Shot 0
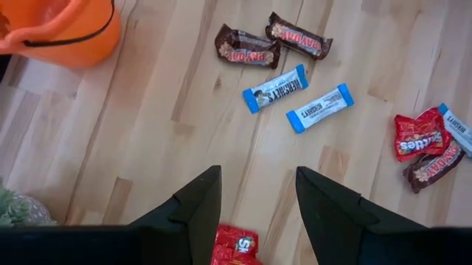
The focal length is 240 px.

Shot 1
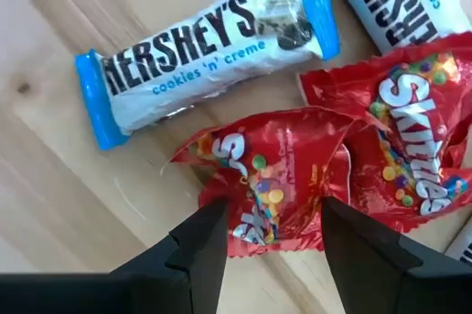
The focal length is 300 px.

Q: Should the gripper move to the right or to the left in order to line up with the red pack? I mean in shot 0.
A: Right
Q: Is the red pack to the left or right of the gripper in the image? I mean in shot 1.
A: Right
